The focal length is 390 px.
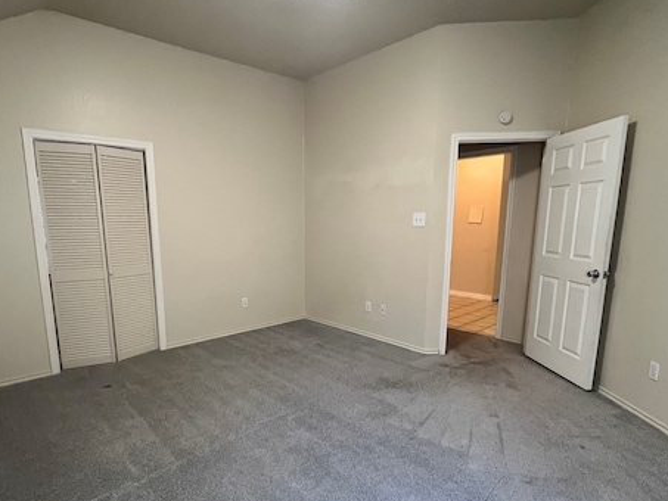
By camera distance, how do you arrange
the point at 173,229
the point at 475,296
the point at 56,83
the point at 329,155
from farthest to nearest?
the point at 475,296, the point at 329,155, the point at 173,229, the point at 56,83

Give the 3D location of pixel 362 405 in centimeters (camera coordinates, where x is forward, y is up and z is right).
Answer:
(269, -111, 19)

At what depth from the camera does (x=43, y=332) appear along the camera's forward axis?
2.96 metres

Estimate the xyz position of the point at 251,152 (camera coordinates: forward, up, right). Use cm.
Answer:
(438, 107, -95)

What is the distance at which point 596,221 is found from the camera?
9.94ft

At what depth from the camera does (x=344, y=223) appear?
452 centimetres

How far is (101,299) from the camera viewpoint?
3277 millimetres

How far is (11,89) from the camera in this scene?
280 cm

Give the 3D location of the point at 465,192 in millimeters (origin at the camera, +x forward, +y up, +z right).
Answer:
(6765, 911, 2103)

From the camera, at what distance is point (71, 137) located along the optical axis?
3.07 meters

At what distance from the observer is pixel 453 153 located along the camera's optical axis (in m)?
3.68

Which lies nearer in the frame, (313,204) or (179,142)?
(179,142)

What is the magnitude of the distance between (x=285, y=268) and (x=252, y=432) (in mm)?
2694

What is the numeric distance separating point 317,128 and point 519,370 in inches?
131

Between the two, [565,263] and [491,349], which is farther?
[491,349]

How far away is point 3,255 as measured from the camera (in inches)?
109

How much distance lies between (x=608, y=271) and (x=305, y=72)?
3.53m

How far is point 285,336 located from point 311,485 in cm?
247

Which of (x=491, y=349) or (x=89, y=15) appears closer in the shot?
(x=89, y=15)

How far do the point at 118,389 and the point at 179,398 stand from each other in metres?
0.54

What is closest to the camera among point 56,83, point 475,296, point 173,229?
point 56,83

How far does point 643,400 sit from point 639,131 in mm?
1792

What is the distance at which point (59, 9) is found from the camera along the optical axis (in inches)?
117
